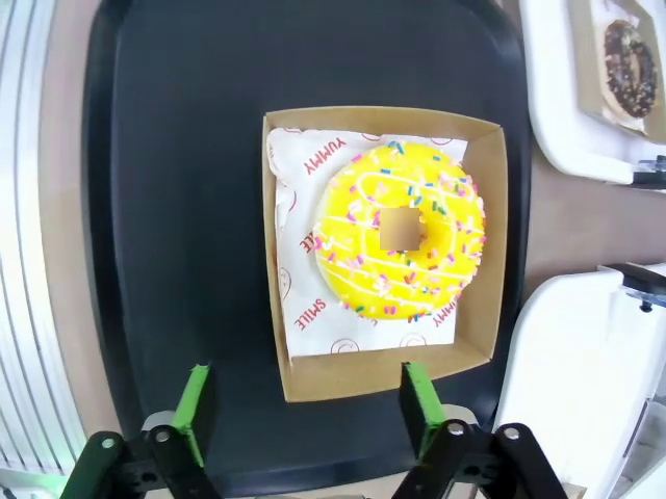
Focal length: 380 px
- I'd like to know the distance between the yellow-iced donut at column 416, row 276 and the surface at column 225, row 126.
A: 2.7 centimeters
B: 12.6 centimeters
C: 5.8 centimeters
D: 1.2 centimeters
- B
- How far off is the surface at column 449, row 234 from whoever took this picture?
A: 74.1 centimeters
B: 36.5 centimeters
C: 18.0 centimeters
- C
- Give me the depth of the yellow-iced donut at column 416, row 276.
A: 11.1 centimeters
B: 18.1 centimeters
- B
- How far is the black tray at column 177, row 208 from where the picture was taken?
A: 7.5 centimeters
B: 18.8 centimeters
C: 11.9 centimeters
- B
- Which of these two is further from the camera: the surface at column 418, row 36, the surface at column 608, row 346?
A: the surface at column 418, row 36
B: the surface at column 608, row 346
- B
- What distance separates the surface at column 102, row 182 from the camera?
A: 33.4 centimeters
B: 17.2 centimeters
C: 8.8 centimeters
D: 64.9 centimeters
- B
